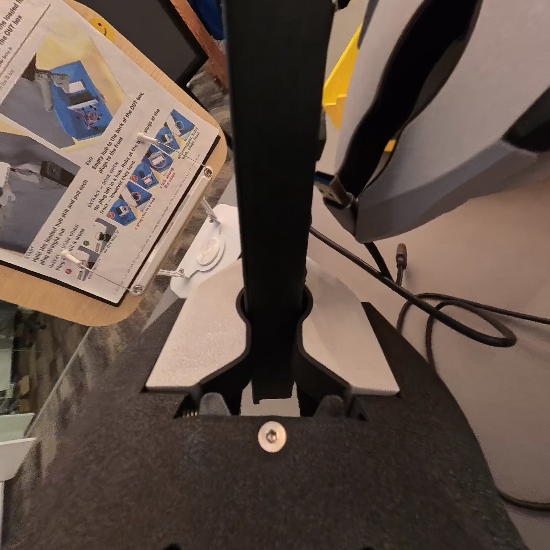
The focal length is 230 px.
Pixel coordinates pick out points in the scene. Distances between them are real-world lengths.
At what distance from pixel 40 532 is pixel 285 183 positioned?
0.08 metres

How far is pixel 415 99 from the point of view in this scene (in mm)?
81

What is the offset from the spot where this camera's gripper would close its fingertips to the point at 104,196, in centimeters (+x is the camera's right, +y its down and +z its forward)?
(-21.7, -9.1, 15.1)

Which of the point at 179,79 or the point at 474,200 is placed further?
the point at 179,79

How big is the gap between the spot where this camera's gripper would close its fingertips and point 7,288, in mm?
338

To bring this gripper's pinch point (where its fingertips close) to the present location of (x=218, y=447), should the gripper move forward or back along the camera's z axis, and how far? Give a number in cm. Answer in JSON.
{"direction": "back", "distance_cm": 9.7}

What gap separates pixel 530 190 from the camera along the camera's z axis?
9.21 inches

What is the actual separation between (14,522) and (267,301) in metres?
3.44

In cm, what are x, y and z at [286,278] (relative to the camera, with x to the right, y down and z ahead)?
(0.4, 0.1, 7.7)

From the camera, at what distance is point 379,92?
7.6 cm

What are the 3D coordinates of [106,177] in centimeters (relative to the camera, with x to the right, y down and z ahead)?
(-21.3, -12.4, 29.2)

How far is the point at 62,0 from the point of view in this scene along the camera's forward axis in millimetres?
247

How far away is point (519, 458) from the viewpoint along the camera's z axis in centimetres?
17.9

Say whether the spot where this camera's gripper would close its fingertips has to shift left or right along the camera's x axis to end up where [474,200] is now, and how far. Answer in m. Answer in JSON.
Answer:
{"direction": "right", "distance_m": 0.225}

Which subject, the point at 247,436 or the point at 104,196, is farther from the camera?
the point at 104,196

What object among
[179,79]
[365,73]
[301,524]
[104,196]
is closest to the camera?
[301,524]

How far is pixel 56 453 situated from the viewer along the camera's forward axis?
1928 mm

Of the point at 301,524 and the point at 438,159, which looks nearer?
the point at 301,524

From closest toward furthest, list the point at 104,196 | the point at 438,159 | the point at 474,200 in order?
the point at 438,159 → the point at 474,200 → the point at 104,196

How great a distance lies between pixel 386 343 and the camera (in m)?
0.08

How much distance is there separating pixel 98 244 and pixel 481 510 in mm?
380

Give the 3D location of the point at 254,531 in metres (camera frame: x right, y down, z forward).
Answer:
(-0.003, 0.042, 0.038)

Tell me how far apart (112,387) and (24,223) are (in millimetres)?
330

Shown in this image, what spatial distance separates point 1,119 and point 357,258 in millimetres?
411

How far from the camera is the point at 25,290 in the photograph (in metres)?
0.28

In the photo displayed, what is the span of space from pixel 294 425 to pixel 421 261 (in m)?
0.28

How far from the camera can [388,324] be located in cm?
8.3
